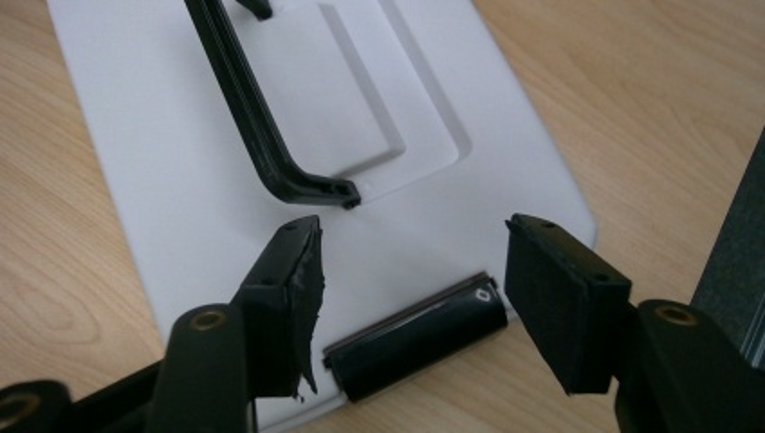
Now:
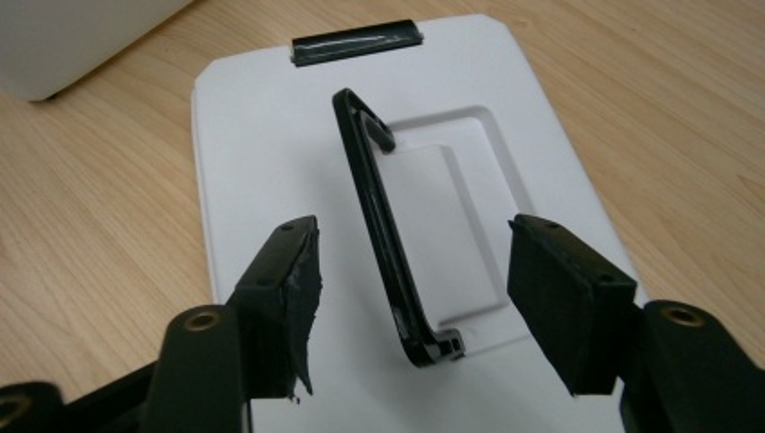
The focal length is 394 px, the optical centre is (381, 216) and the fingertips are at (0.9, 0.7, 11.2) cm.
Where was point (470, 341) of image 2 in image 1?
[366, 192]
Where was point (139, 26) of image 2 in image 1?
out of view
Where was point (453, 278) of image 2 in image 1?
[342, 133]
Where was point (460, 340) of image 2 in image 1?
[354, 189]
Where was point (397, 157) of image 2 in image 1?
[275, 21]
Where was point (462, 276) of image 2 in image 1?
[352, 130]
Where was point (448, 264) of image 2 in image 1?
[336, 120]
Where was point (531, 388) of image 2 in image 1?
[428, 225]
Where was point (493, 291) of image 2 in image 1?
[384, 140]
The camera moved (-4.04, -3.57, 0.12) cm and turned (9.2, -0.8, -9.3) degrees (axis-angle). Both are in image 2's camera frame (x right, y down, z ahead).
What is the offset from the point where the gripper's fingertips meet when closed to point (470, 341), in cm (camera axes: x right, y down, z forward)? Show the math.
Same point in image 1: (366, 192)
Lens distortion: small
With the camera's turn undone = (366, 192) rotated by (-9.2, 0.8, 9.3) degrees = (370, 253)
Shift in x = 370 - 470 = -100 px
Pixels from centre = 370 - 381 = -11 px
Depth = (focal length * move right - pixels from centre * move ahead) / shift = (394 * (-4.04) - (-11) * 0.12) / (-100) = (-1591.76 - (-1.32)) / (-100) = -1590.44 / (-100) = 15.9 cm
Right of the camera = (x - centre x) * depth / focal length = (470 - 381) * 15.9 / 394 = 3.6 cm
Down from the camera = (y - centre y) * depth / focal length = (341 - 216) * 15.9 / 394 = 5.0 cm
From the fingertips = (right, down, depth) - fingertips = (3.6, 5.0, 15.9) - (0.9, 0.7, 11.2) = (2.7, 4.3, 4.7) cm
Between the fingers? no
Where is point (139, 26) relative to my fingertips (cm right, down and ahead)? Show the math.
Same point in image 1: out of view, so can't triangulate
Estimated depth ≈ 21.8 cm
Right of the camera ≈ -13.6 cm
Down from the camera ≈ -10.7 cm
From the fingertips = (right, down, depth) - fingertips = (-13.6, -10.7, 21.8) - (0.9, 0.7, 11.2) = (-14.5, -11.4, 10.6) cm
Between the fingers? no
